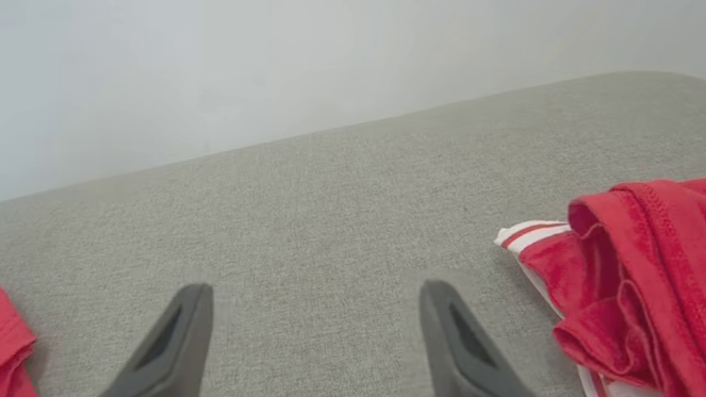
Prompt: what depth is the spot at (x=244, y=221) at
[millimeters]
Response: about 323 millimeters

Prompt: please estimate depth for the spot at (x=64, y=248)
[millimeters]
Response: about 330 millimeters

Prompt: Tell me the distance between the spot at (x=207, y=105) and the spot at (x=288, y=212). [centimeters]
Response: about 29.1 centimeters

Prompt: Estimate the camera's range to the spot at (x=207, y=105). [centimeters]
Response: about 56.8 centimeters

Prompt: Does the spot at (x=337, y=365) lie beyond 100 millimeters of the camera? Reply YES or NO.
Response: YES

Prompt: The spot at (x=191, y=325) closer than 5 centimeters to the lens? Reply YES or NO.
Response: NO

